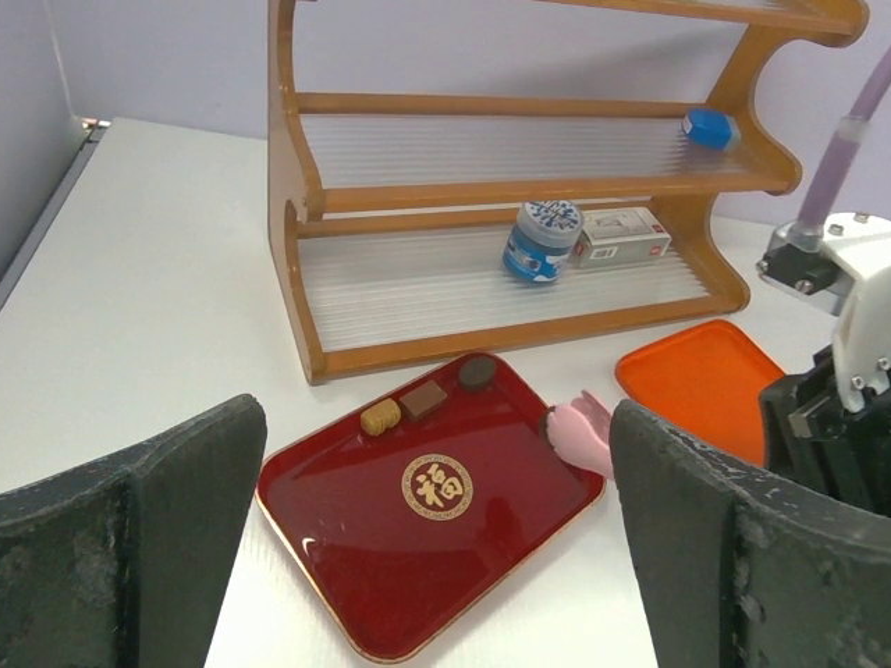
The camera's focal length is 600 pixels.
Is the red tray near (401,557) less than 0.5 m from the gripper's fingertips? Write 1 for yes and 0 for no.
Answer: 1
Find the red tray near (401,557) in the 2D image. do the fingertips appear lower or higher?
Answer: higher
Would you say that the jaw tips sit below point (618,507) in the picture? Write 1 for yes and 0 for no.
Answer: 0
